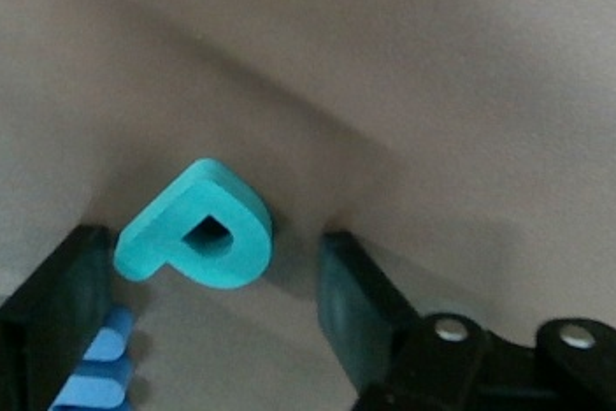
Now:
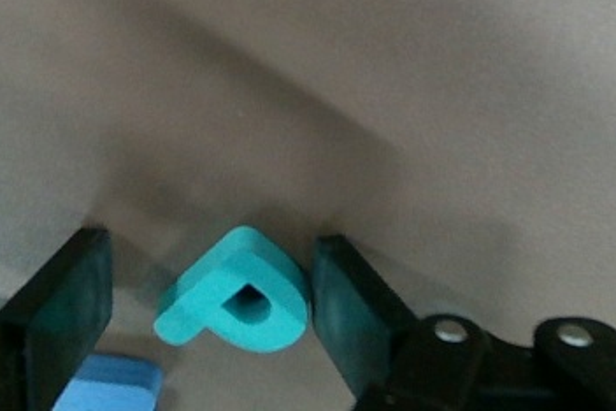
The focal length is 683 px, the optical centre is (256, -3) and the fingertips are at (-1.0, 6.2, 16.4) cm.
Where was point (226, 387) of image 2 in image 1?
[197, 332]
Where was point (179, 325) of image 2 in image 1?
[140, 260]
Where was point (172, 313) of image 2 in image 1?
[131, 246]
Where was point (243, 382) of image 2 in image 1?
[213, 326]
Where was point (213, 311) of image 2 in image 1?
[173, 245]
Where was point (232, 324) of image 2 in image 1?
[193, 258]
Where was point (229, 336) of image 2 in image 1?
[190, 271]
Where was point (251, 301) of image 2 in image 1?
[216, 237]
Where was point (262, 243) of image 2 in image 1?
[223, 173]
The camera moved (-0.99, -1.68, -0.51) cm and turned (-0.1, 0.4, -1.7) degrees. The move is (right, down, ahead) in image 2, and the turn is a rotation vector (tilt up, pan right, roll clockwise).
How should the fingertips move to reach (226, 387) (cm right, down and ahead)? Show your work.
Same point in image 1: (197, 332)
Lens distortion: small
Corrected for the turn = (197, 332) rotated by (0.1, -0.4, 1.7) degrees = (182, 329)
Disparity in y = 329 - 387 = -58 px
Pixels from centre = 329 - (-3) = 332 px
Depth = (focal length × move down - pixels from centre × move ahead) / disparity = (683 × (-1.68) - 332 × (-0.51)) / (-58) = (-1147.44 - (-169.32)) / (-58) = -978.12 / (-58) = 16.9 cm
Right of the camera ≈ -0.8 cm
Down from the camera ≈ 9.8 cm
Offset = (right, down, depth) - fingertips = (-0.8, 9.8, 16.9) - (-1.0, 6.2, 16.4) = (0.2, 3.6, 0.5) cm
Between the fingers? no
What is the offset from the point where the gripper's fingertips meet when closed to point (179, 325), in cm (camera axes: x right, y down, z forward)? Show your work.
Same point in image 1: (140, 260)
Lens distortion: small
Corrected for the turn = (140, 260) rotated by (0.1, -0.4, 1.7) degrees = (127, 255)
Disparity in y = 255 - 325 = -70 px
Pixels from centre = 255 - (-3) = 258 px
Depth = (focal length × move down - pixels from centre × move ahead) / disparity = (683 × (-1.68) - 258 × (-0.51)) / (-70) = (-1147.44 - (-131.58)) / (-70) = -1015.86 / (-70) = 14.5 cm
Right of the camera = (x - centre x) × depth / focal length = (179 - 256) × 14.5 / 683 = -1.6 cm
Down from the camera = (y - centre y) × depth / focal length = (325 - (-3)) × 14.5 / 683 = 7.0 cm
Offset = (right, down, depth) - fingertips = (-1.6, 7.0, 14.5) - (-1.0, 6.2, 16.4) = (-0.6, 0.8, -1.9) cm
Between the fingers? yes
